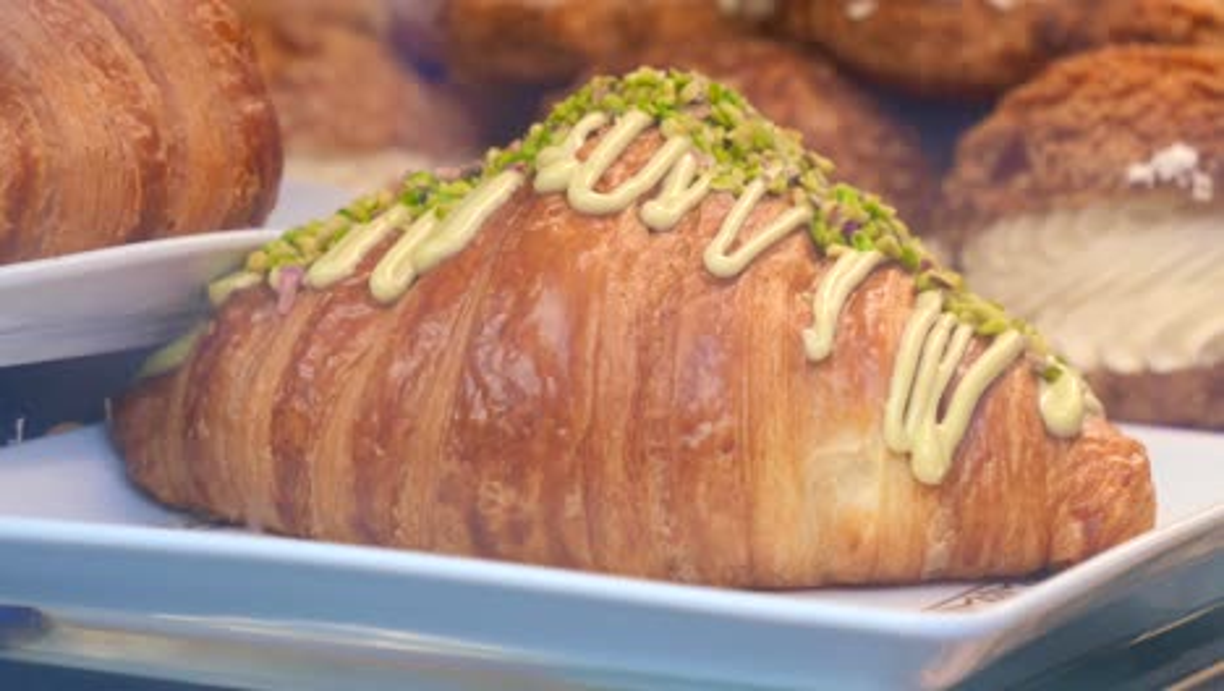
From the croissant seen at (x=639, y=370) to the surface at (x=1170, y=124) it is 196 mm.
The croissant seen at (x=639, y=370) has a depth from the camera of 512 mm.
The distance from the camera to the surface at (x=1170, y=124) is 668 mm.
